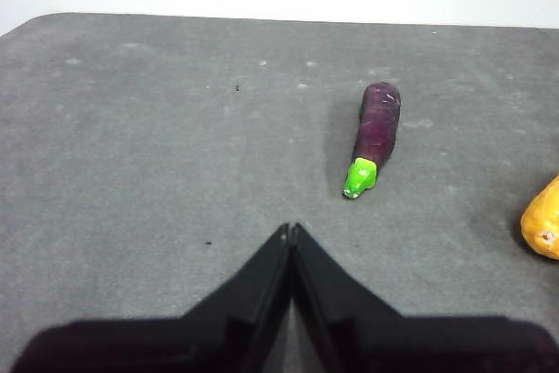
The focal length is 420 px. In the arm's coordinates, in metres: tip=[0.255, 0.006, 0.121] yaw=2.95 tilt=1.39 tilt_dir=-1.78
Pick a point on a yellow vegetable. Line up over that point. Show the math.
Yellow vegetable: pixel (554, 218)
Spot straight below the gripper: below the picture
Error right in the picture ≈ 0.174 m
Error up in the picture ≈ 0.108 m
Picture right, in the arm's axes = (cos(yaw), sin(yaw)) = (cos(2.95), sin(2.95)) = (-0.982, 0.190)
Picture up, in the arm's axes = (-sin(yaw), cos(yaw)) = (-0.190, -0.982)
Move = error right * picture right + error up * picture up = 0.174 * (-0.982, 0.190) + 0.108 * (-0.190, -0.982) = (-0.191, -0.073) m
Goal = tip + move = (0.255, 0.006) + (-0.191, -0.073) = (0.064, -0.067) m
Length of the move = sqrt((-0.191)^2 + (-0.073)^2) = 0.204 m
Lined up to begin with (within 0.02 m)? 0.204 >= 0.02, so no
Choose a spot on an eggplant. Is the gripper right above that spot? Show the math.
Eggplant: pixel (375, 137)
Spot straight below the gripper: below the picture
Error right in the picture ≈ 0.076 m
Error up in the picture ≈ 0.205 m
Picture right, in the arm's axes = (cos(yaw), sin(yaw)) = (cos(2.95), sin(2.95)) = (-0.982, 0.190)
Picture up, in the arm's axes = (-sin(yaw), cos(yaw)) = (-0.190, -0.982)
Move = error right * picture right + error up * picture up = 0.076 * (-0.982, 0.190) + 0.205 * (-0.190, -0.982) = (-0.114, -0.187) m
Goal = tip + move = (0.255, 0.006) + (-0.114, -0.187) = (0.141, -0.181) m
Length of the move = sqrt((-0.114)^2 + (-0.187)^2) = 0.219 m
Lined up (within 0.02 m)? 0.219 >= 0.02, so no
